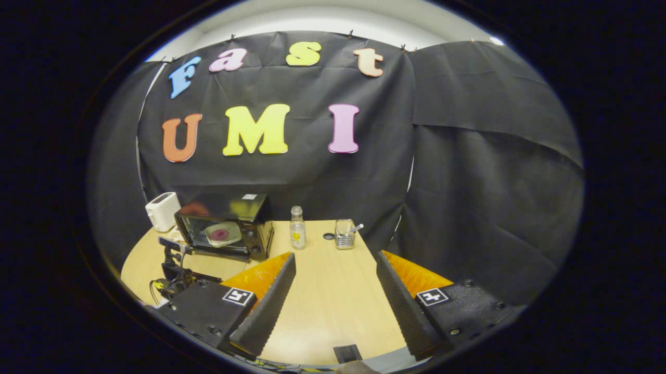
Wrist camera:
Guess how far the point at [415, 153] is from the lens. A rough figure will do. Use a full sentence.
Looking through the camera, the point at [415, 153] is about 861mm away.

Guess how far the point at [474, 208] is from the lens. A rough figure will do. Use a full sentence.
Looking through the camera, the point at [474, 208] is about 498mm away.

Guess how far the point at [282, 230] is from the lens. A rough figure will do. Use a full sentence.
Looking through the camera, the point at [282, 230] is about 724mm away.

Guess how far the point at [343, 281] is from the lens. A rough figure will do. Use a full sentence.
Looking through the camera, the point at [343, 281] is about 444mm away.

